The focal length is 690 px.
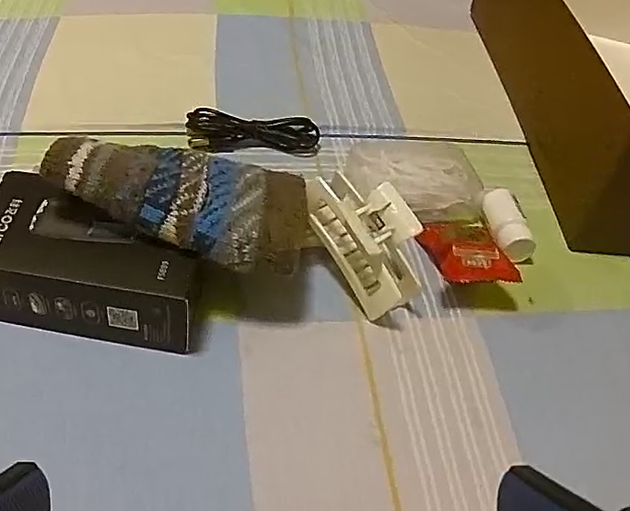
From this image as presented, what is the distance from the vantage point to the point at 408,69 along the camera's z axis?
1.926ft

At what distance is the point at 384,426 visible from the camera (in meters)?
0.347

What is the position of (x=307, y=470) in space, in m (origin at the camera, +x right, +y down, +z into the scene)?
(-0.003, 0.104, 0.322)

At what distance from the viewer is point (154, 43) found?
0.557 meters

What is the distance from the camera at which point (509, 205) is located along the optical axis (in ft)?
1.463

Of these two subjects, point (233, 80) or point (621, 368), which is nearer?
point (621, 368)

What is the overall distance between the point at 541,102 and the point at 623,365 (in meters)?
0.222

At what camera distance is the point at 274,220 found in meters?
0.360

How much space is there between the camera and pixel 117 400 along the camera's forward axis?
33.1cm

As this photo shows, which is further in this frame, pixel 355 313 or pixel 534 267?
pixel 534 267

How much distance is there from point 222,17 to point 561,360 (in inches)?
16.48

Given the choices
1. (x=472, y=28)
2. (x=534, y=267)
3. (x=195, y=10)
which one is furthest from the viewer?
(x=472, y=28)

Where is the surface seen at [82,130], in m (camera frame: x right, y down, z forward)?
(-0.167, -0.093, 0.473)

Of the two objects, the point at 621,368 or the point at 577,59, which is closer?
the point at 621,368

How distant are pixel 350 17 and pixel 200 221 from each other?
376 millimetres

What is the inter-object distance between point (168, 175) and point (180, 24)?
0.962 ft

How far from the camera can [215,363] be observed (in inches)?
14.04

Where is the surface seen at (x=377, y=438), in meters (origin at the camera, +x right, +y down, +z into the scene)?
(0.032, 0.093, 0.340)

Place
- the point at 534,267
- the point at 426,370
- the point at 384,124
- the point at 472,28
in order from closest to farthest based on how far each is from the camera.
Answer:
the point at 426,370 < the point at 534,267 < the point at 384,124 < the point at 472,28

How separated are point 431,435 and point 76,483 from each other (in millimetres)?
181

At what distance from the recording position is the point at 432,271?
1.407 ft

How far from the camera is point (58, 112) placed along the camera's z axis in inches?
18.93

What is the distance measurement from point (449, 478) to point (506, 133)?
31.9 centimetres
